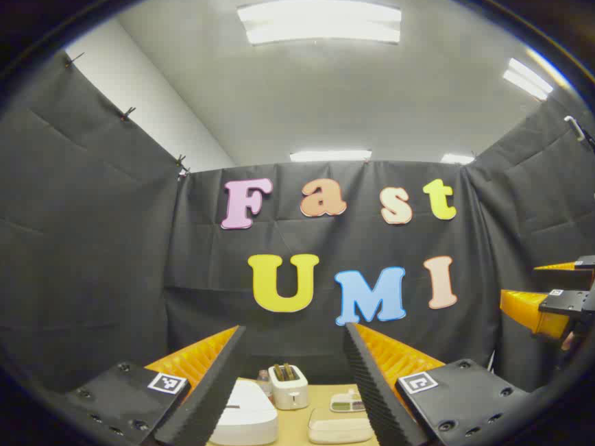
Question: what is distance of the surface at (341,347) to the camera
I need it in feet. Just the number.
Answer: 3.1

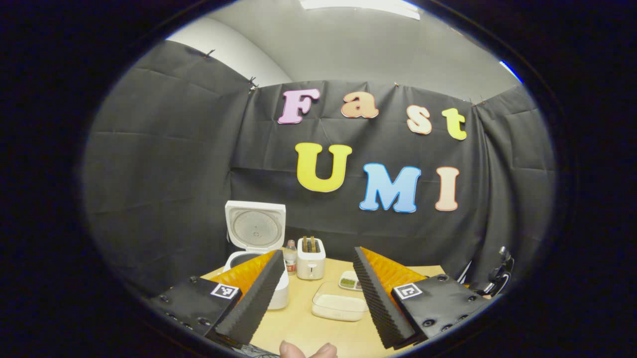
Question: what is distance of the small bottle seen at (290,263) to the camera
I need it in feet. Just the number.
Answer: 2.2

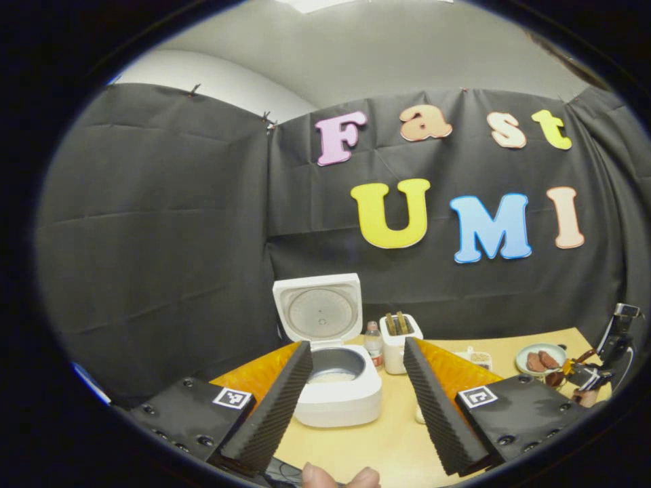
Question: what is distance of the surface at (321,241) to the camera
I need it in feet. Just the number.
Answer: 3.6

